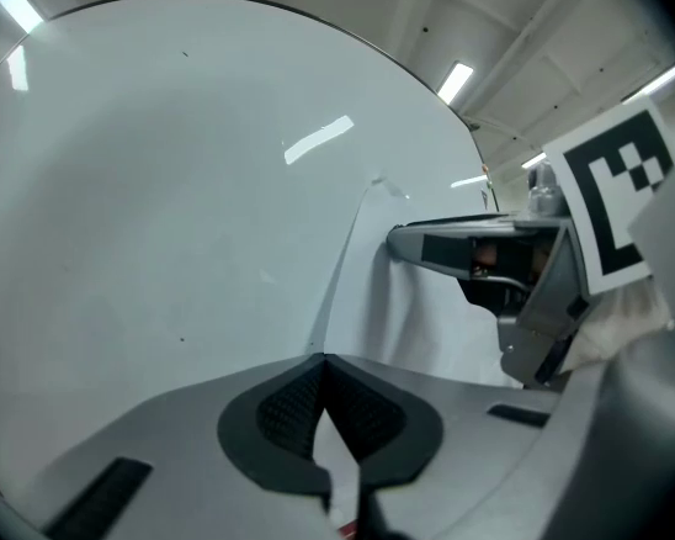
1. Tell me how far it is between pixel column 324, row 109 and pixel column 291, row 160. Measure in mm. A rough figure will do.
roughly 86 millimetres
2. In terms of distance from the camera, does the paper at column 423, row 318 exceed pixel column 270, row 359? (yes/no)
yes
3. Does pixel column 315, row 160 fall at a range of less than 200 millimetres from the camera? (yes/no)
yes
